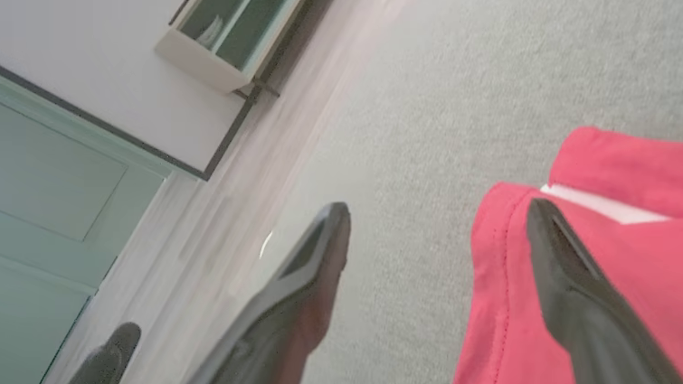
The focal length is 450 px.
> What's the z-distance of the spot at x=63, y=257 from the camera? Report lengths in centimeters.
The spot at x=63, y=257 sits about 297.7 cm away.
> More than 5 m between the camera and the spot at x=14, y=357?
No
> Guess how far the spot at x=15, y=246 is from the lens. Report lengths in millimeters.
Looks like 2857 mm.
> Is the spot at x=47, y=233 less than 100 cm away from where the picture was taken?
No
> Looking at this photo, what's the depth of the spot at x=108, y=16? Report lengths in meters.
Approximately 2.183 m.
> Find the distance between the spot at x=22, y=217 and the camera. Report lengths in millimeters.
The depth is 2792 mm.
